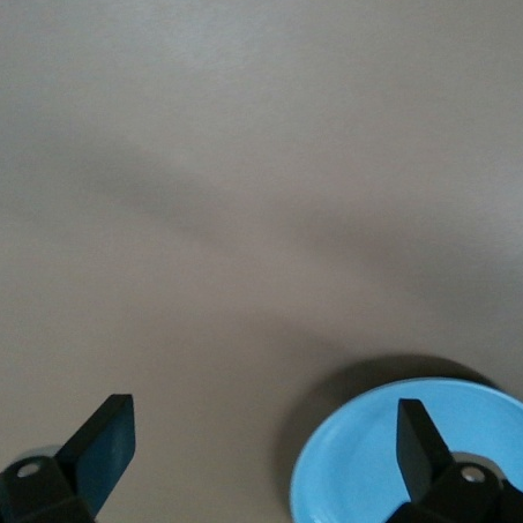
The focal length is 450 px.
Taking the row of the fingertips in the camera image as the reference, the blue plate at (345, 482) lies below it.
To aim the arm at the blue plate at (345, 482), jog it 1.9 in right and 5.1 in down.
